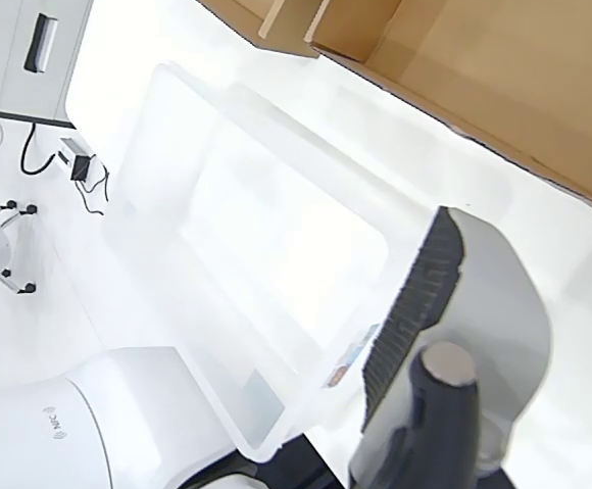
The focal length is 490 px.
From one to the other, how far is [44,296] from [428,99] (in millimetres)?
3083

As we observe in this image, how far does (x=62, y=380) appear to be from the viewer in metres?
0.493

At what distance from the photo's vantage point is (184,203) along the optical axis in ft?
1.786

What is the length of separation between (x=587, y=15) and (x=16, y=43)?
93.7cm

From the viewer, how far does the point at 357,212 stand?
0.404 metres

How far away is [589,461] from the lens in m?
0.310

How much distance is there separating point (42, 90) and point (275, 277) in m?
0.784

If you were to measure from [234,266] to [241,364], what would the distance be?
104 mm

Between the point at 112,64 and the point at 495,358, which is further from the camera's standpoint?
the point at 112,64

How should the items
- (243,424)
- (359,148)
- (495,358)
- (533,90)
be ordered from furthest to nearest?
(359,148) → (243,424) → (533,90) → (495,358)

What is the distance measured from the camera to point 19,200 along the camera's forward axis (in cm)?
307.8

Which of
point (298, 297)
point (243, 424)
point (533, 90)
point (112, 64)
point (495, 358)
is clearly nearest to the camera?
point (495, 358)

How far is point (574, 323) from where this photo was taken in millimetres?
316

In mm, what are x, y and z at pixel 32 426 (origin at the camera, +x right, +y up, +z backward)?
(-248, -173, -421)

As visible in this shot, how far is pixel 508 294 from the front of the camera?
0.088 m

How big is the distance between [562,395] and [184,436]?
334 mm

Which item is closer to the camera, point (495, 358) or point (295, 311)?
point (495, 358)

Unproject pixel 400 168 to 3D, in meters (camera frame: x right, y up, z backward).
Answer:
(0.074, 0.055, -0.386)

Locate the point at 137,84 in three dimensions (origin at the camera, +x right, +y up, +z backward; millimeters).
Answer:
(-220, 216, -632)

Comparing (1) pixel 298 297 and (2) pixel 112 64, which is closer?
(1) pixel 298 297

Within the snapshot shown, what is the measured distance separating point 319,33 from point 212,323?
27.4 cm

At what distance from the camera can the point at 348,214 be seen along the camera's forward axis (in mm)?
415

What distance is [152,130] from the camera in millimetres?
458
